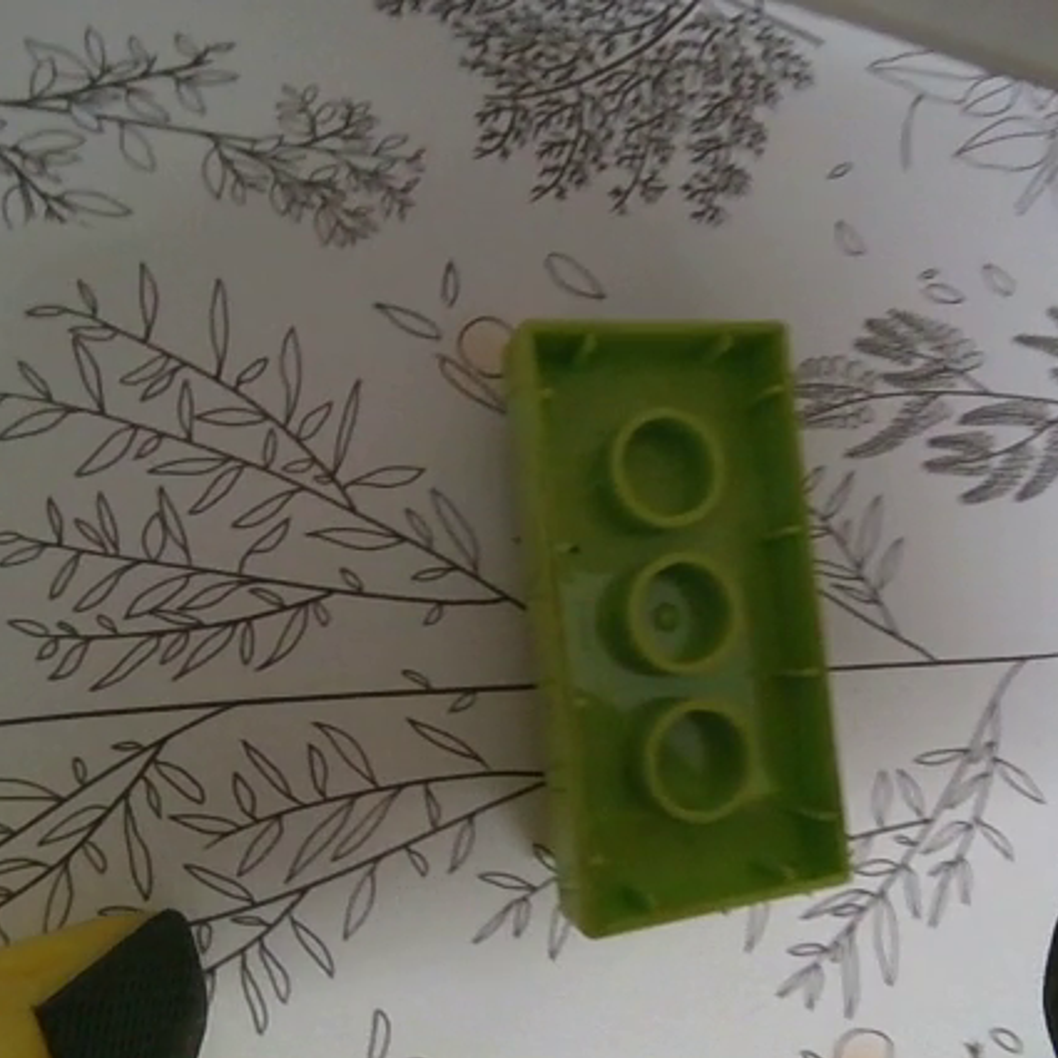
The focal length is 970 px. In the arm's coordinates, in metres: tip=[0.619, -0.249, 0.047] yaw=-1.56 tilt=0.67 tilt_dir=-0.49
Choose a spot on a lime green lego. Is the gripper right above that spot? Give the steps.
Lime green lego: at (670, 653)
Spot straight below the gripper: (601, 941)
Offset right in the picture ≈ 0.010 m
Offset up in the picture ≈ 0.030 m
Picture right, in the arm's axes = (cos(yaw), sin(yaw)) = (cos(-1.56), sin(-1.56)) = (0.011, -1.000)
Picture up, in the arm's axes = (-sin(yaw), cos(yaw)) = (1.000, 0.011)
Move = offset right · picture right + offset up · picture up = 0.010 · (0.011, -1.000) + 0.030 · (1.000, 0.011) = (0.030, -0.010) m
New position = tip + move = (0.619, -0.249) + (0.030, -0.010) = (0.649, -0.259) m
Length of the move = √(0.030² + (-0.010)²) = 0.032 m
Lined up (within 0.02 m)? 0.032 ≥ 0.02, so no
